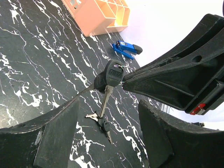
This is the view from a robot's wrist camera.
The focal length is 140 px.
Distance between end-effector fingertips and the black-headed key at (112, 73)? 3.2cm.
